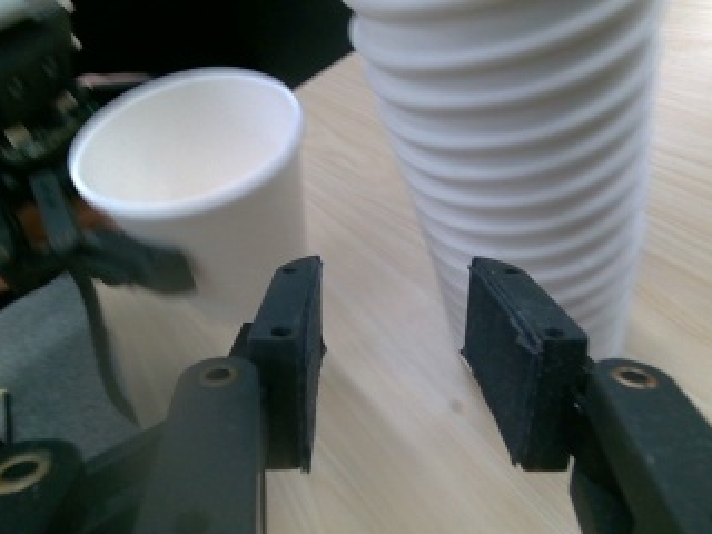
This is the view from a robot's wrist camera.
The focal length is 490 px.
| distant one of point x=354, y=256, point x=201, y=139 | point x=354, y=256 |
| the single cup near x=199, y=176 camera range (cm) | 22.1 |
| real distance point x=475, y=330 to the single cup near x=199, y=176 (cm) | 16.4 |
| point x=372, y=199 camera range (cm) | 38.1 |
